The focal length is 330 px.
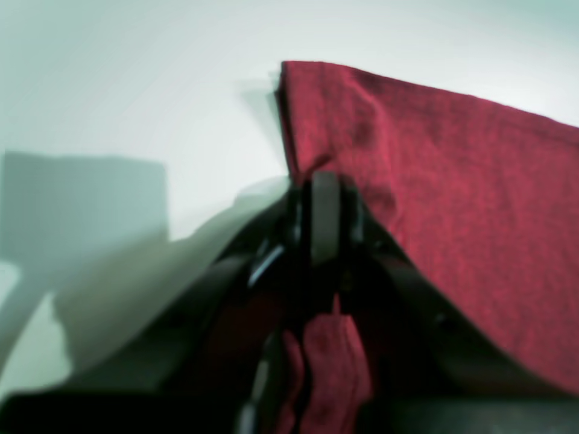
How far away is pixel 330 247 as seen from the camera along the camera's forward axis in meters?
0.098

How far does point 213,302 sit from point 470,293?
13.4cm

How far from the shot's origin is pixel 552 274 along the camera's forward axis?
0.161m

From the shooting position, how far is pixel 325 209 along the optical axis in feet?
0.327

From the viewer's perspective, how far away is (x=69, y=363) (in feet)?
0.361

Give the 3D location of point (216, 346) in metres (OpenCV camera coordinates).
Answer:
(-0.014, 0.025, 0.065)

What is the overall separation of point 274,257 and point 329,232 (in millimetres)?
20

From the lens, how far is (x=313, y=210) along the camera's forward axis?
100 millimetres

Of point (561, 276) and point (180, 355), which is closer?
point (180, 355)

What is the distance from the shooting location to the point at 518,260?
0.160 m

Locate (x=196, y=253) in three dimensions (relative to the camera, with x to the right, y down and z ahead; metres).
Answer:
(-0.034, 0.014, 0.125)

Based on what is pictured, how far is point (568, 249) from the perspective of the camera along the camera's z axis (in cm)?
16.8

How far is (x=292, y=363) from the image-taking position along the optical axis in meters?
0.114

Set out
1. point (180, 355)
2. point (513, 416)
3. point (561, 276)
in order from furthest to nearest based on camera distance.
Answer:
1. point (561, 276)
2. point (180, 355)
3. point (513, 416)

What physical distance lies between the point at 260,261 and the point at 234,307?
15 millimetres

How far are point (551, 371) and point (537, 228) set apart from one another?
7.3cm

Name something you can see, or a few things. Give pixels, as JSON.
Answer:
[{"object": "shirt", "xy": [501, 211]}]

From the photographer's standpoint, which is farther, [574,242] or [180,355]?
[574,242]
